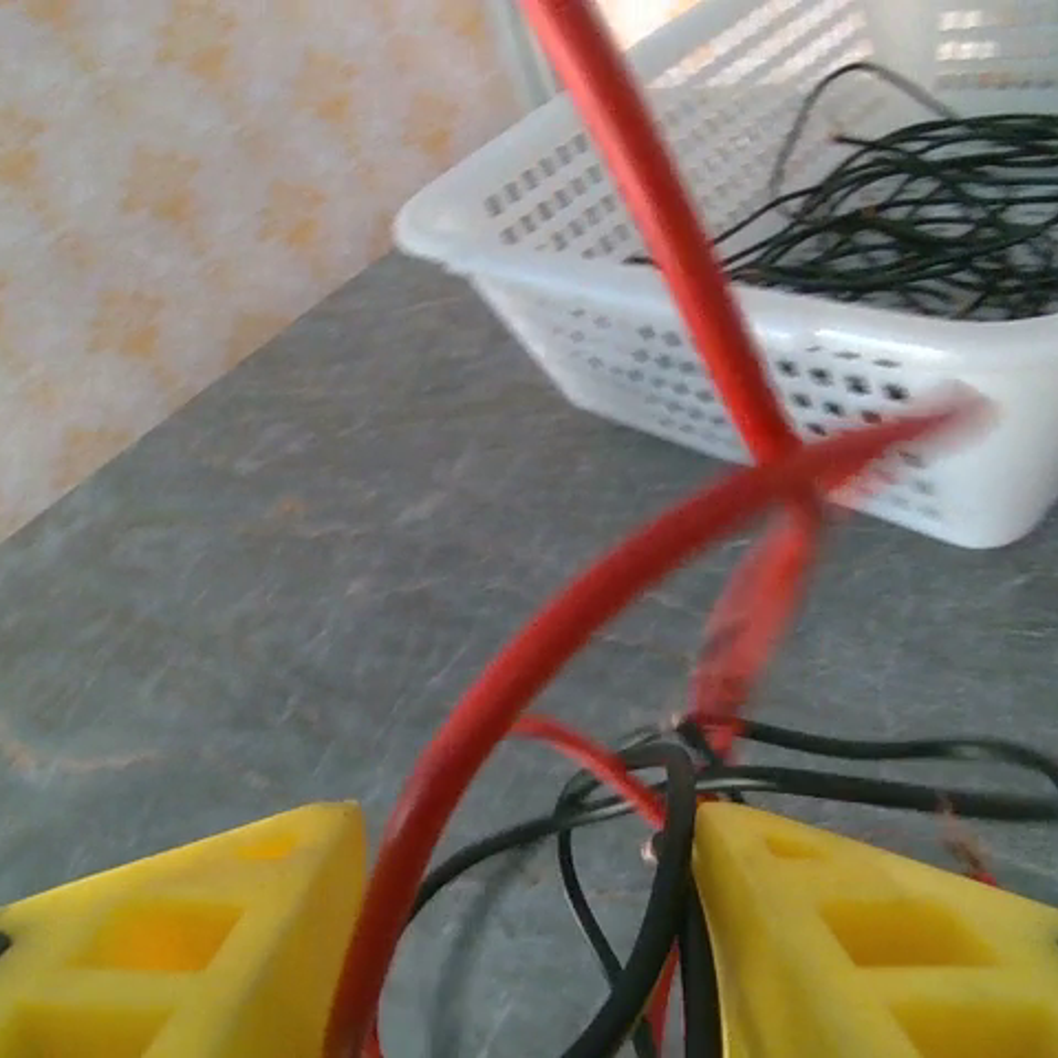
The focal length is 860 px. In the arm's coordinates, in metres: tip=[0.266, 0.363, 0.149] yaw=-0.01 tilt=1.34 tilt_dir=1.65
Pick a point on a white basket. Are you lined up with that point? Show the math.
White basket: at (527, 219)
Where the gripper would land if lowered straight down: (532, 845)
Offset right in the picture: about -0.018 m
Offset up in the picture: about 0.305 m
Picture right, in the arm's axes = (cos(yaw), sin(yaw)) = (cos(-0.01), sin(-0.01)) = (1.000, -0.010)
Picture up, in the arm's axes = (-sin(yaw), cos(yaw)) = (0.010, 1.000)
Move = offset right * picture right + offset up * picture up = -0.018 * (1.000, -0.010) + 0.305 * (0.010, 1.000) = (-0.015, 0.305) m
New position = tip + move = (0.266, 0.363) + (-0.015, 0.305) = (0.251, 0.668) m
Distance to move = sqrt((-0.015)^2 + 0.305^2) = 0.305 m
Lined up (within 0.02 m)? 0.305 >= 0.02, so no
